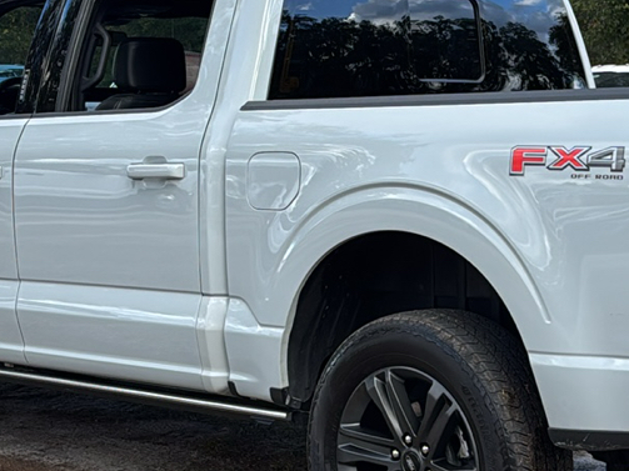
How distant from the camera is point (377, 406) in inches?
182

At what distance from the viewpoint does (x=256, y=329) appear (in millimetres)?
4962

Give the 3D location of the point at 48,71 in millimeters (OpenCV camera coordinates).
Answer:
(-997, -619, 5909)

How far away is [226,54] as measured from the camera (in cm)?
520

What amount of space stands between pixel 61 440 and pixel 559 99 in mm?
3551

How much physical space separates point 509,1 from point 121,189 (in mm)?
1693

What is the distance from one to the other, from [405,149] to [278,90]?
34.0 inches

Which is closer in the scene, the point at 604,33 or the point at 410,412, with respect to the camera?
the point at 410,412

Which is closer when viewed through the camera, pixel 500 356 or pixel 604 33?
pixel 500 356

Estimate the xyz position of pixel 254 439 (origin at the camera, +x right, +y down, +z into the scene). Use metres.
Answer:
(-0.26, 0.90, 6.86)

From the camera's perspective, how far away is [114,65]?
18.6 ft

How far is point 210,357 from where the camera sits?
5100 millimetres

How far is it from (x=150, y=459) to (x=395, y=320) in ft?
7.43

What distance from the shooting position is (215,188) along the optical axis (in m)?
5.05

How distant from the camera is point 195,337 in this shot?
513 cm

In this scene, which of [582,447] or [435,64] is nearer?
[582,447]

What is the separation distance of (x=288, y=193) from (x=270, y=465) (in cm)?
187

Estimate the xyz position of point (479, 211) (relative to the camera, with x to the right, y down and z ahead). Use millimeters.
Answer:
(461, -66, 4268)

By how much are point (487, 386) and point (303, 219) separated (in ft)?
2.93

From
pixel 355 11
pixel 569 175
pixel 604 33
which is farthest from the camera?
pixel 604 33

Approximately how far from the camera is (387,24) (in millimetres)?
5538

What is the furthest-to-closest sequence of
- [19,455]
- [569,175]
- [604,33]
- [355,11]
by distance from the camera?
[604,33]
[19,455]
[355,11]
[569,175]

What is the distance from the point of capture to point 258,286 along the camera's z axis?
4944mm
